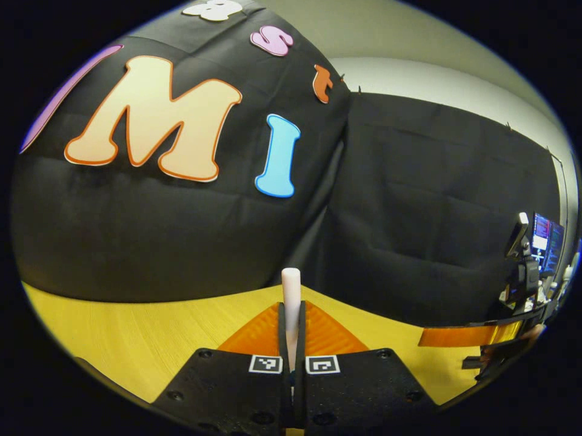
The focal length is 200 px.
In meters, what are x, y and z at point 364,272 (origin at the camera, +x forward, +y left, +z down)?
(0.714, -0.294, 0.250)

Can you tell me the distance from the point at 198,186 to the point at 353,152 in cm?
71.1

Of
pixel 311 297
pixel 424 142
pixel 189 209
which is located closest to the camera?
pixel 189 209

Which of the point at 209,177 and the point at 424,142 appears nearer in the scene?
the point at 209,177

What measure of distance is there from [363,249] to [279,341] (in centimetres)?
70.9

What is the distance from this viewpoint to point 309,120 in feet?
2.133

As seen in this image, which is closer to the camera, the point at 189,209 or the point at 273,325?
the point at 273,325

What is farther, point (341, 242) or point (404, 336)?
point (341, 242)

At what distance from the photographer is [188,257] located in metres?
0.395

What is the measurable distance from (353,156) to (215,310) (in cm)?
85.6

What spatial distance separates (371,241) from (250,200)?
0.507 m

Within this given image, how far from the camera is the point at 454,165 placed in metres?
0.657

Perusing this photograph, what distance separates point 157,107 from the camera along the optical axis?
0.255 meters

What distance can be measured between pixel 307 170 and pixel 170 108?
0.499 meters

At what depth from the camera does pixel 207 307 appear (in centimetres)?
39.6

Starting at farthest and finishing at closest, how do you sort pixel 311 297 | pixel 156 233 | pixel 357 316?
pixel 311 297 → pixel 357 316 → pixel 156 233

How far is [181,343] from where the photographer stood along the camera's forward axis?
0.239 meters

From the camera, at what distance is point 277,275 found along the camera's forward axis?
66.0 centimetres

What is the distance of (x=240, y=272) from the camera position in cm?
52.3

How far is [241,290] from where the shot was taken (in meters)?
0.538

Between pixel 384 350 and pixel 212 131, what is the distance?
48.5 centimetres

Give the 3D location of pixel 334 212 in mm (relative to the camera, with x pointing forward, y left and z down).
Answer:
(809, -187, -28)

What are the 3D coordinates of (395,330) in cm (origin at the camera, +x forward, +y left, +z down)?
(39.5, -29.0, 35.3)
